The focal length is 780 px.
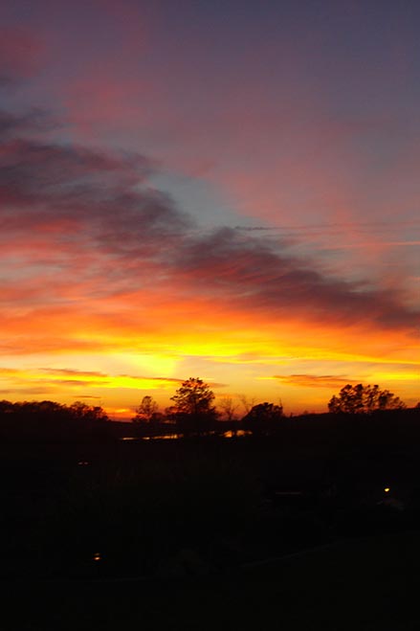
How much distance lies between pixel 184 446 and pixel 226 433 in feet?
49.2

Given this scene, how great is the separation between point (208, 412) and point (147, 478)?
36659 millimetres

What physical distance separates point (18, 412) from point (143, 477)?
53863mm

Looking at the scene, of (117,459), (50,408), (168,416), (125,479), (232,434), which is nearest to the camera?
(125,479)

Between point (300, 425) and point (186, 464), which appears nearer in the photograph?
point (186, 464)

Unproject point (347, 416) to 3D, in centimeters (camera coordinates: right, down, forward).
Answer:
(820, 603, 4619)

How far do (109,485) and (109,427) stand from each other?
46618 mm

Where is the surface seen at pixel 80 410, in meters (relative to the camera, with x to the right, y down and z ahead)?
(-12.55, 9.20, 75.44)

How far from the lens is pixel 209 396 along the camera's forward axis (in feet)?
175

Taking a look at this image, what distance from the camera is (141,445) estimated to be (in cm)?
3806

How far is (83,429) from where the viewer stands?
57812mm

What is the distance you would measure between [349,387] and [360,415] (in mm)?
9969

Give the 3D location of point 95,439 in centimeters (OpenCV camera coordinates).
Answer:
(-778, 836, 5259)

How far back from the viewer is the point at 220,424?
48.8 meters

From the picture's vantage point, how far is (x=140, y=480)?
552 inches

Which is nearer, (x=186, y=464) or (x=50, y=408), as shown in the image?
(x=186, y=464)

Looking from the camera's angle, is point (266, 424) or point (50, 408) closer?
point (266, 424)

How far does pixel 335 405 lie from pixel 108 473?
4256 centimetres

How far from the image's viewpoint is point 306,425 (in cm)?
5266

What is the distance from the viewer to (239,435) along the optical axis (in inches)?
1825

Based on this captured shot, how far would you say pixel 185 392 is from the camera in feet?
176

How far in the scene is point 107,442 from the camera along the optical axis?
48625mm

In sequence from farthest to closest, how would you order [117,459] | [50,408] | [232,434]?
[50,408], [232,434], [117,459]
